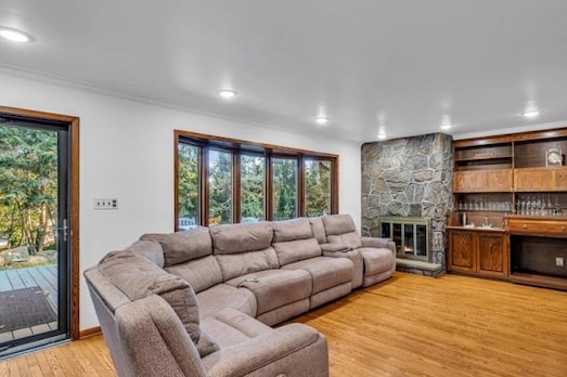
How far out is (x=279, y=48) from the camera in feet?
7.66

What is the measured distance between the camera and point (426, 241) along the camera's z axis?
5500 mm

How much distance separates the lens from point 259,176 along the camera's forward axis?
16.6 ft

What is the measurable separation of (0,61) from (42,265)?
1.78 meters

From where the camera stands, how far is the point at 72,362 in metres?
2.73

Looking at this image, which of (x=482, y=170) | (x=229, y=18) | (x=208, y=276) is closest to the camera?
(x=229, y=18)

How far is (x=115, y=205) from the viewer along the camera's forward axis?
3.41m

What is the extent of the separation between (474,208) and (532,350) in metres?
3.34

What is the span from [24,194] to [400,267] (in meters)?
5.23

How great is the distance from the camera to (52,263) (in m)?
3.19

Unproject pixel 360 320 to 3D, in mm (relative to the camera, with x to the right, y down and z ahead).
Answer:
(839, 1422, 3477)

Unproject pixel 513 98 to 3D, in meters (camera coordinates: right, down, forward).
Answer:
(2.49, -0.98, 3.38)

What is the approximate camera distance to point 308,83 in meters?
3.08

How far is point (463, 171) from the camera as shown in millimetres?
5586

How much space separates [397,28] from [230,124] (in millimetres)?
2829

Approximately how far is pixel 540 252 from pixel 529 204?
2.57 feet

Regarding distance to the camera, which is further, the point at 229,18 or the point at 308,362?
the point at 229,18

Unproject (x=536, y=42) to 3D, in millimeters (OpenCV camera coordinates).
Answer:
(1730, -998, 2127)

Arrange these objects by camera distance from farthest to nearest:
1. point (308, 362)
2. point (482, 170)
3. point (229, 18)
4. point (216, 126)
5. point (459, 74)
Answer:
point (482, 170)
point (216, 126)
point (459, 74)
point (229, 18)
point (308, 362)

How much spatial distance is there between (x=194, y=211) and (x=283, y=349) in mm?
2961

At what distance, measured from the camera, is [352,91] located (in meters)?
3.28

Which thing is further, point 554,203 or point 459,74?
point 554,203

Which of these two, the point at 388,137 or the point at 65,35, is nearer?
the point at 65,35
